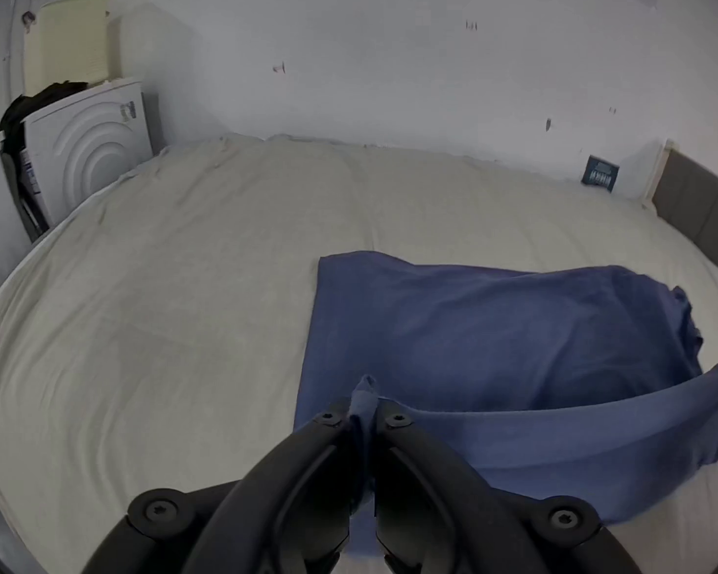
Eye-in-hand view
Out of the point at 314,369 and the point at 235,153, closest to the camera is the point at 314,369.
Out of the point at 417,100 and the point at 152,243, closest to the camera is the point at 152,243.
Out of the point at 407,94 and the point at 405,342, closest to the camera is the point at 405,342.
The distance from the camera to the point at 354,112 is 84.9 cm.
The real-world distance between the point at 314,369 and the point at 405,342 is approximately 8.8 cm.
